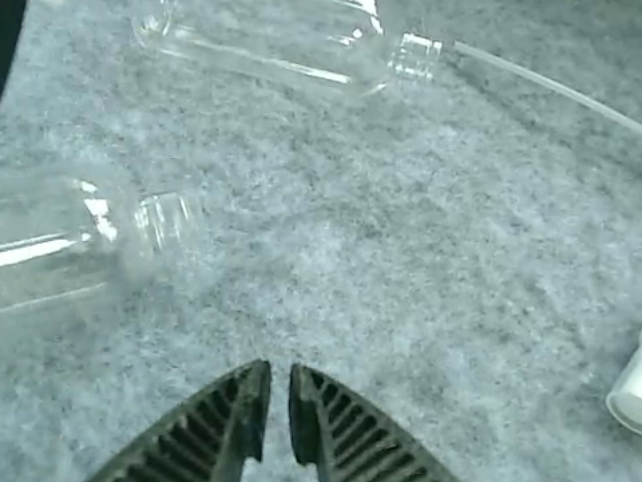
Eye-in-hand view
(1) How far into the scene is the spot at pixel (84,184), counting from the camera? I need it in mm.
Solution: Around 204 millimeters
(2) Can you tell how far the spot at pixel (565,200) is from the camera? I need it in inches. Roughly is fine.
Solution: Around 9 inches
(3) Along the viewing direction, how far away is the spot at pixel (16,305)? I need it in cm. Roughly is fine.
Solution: Around 18 centimeters
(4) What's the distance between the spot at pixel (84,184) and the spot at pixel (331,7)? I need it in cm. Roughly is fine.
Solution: Around 11 centimeters
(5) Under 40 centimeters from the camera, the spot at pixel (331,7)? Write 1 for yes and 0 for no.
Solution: 1
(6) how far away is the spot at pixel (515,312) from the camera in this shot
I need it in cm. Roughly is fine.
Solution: Around 19 centimeters
